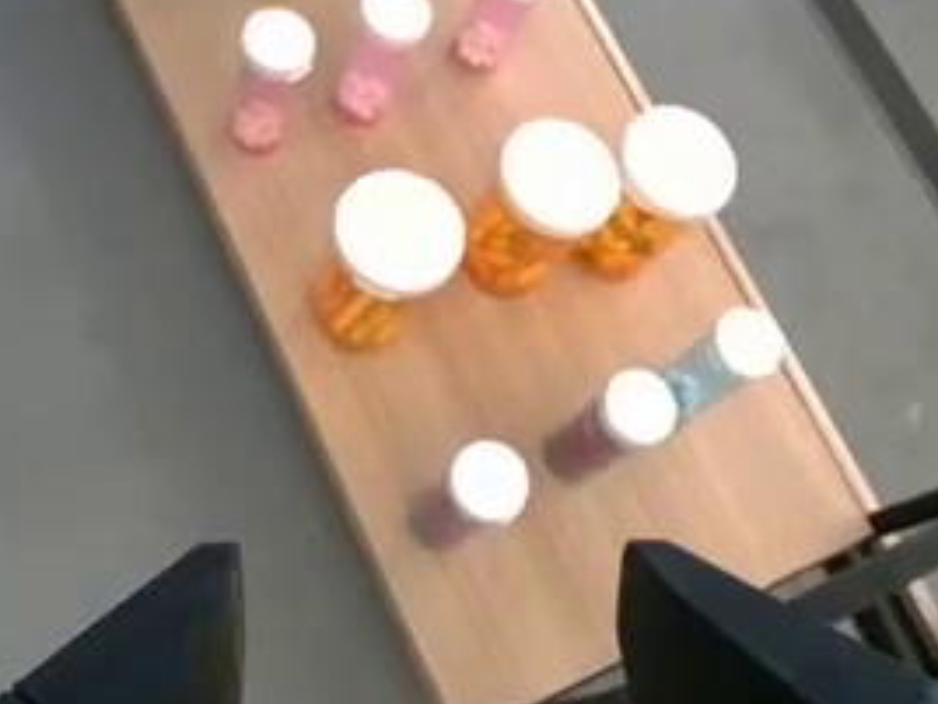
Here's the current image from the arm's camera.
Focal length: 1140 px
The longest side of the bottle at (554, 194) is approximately 7cm.
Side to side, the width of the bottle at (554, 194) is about 4cm.
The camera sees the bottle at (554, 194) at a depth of 39cm.
